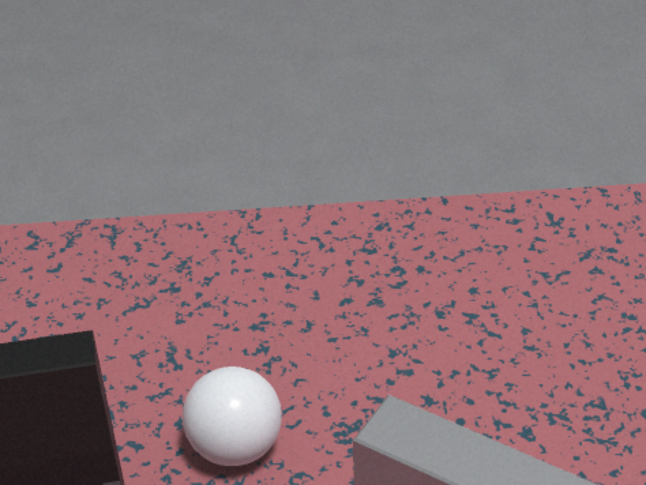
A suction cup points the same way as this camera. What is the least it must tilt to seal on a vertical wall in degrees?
approx. 42°

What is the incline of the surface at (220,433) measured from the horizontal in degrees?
approx. 62°

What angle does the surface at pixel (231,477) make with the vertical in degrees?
approx. 90°

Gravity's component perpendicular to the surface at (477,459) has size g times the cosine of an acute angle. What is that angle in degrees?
approx. 0°

